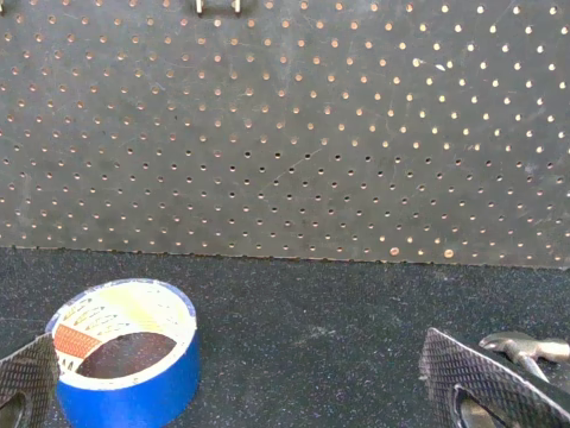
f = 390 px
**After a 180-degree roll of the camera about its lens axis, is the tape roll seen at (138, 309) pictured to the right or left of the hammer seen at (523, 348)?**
right

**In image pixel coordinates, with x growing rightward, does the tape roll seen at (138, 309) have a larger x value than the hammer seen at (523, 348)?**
no

